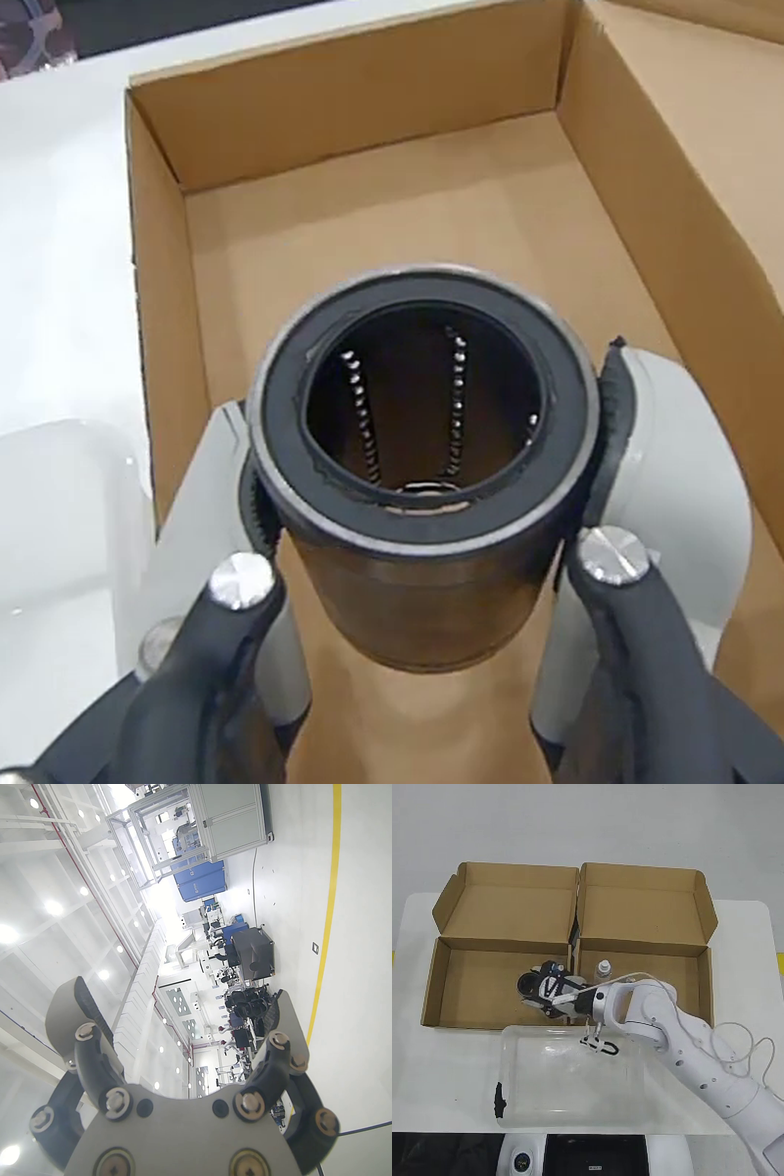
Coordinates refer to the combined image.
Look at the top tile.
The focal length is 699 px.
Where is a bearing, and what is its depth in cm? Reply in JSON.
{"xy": [419, 596], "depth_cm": 10.7}
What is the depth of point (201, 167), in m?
0.34
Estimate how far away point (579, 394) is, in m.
0.11
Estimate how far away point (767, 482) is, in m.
0.26
